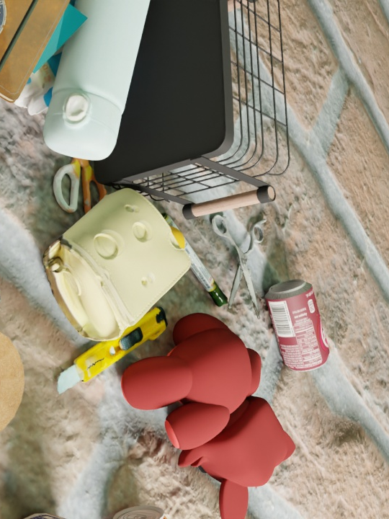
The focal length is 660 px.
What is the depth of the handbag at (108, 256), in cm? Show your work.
Edges: (63, 312), (166, 218)
Real size across the view ≈ 13.6 cm
Size in the image = sqrt((166 - 63)^2 + (312 - 218)^2) = 139 px
Depth = focal length * real size / size in the image = 660 * 13.6 / 139 = 64.6 cm
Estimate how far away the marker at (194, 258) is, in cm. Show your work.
Edges: (163, 214), (225, 304)
Real size across the view ≈ 12.9 cm
Size in the image = sqrt((225 - 163)^2 + (304 - 214)^2) = 109 px
Depth = focal length * real size / size in the image = 660 * 12.9 / 109 = 78.1 cm
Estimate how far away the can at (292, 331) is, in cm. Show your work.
Edges: (285, 281), (310, 370)
Real size across the view ≈ 12.5 cm
Size in the image = sqrt((310 - 285)^2 + (370 - 281)^2) = 92 px
Depth = focal length * real size / size in the image = 660 * 12.5 / 92 = 89.7 cm
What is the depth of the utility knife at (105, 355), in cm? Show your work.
Edges: (56, 384), (165, 316)
Real size across the view ≈ 13.3 cm
Size in the image = sqrt((165 - 56)^2 + (384 - 316)^2) = 128 px
Depth = focal length * real size / size in the image = 660 * 13.3 / 128 = 68.6 cm
